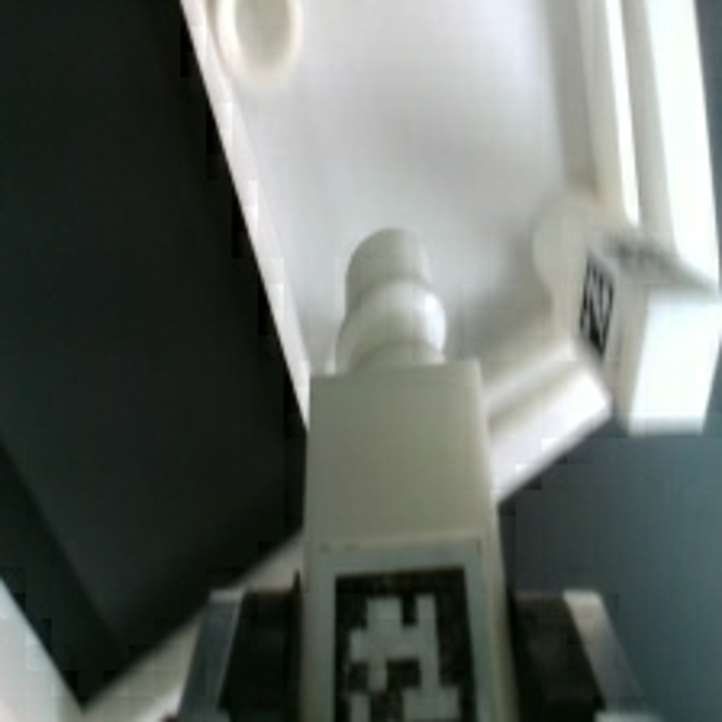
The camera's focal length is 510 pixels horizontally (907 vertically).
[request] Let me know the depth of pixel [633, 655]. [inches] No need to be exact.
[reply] 14 inches
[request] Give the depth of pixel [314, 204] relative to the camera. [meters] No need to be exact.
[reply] 0.24 meters
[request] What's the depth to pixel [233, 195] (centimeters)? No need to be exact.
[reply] 24 centimeters
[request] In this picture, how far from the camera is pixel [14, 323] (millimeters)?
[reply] 239 millimeters
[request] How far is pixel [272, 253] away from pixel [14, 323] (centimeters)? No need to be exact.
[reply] 12 centimeters
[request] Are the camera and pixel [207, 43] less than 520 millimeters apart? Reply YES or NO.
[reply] YES
